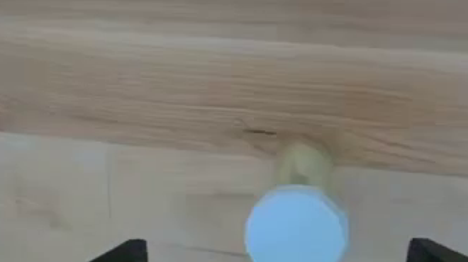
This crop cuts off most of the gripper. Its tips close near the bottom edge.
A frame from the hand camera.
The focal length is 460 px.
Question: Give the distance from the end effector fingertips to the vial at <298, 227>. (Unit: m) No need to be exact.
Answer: 0.01 meters

